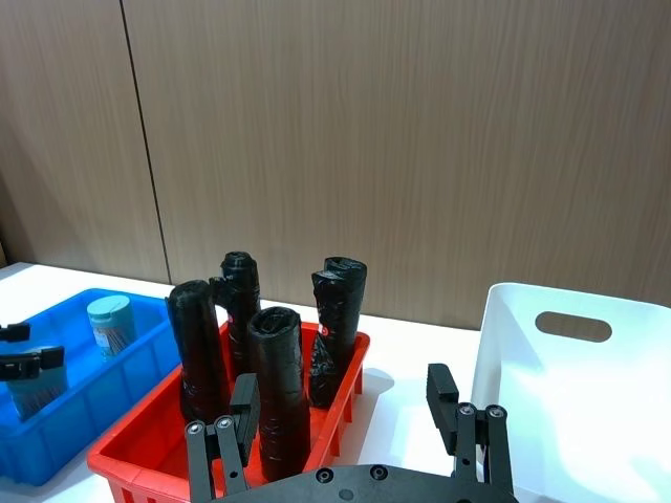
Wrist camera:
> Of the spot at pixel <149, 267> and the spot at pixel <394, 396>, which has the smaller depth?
spot at pixel <394, 396>
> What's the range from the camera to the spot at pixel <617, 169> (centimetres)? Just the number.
48.4
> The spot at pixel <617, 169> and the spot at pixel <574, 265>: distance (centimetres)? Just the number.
13.0
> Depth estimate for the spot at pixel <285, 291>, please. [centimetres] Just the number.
69.8
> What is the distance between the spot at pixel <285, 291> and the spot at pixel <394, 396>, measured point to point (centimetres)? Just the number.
28.2
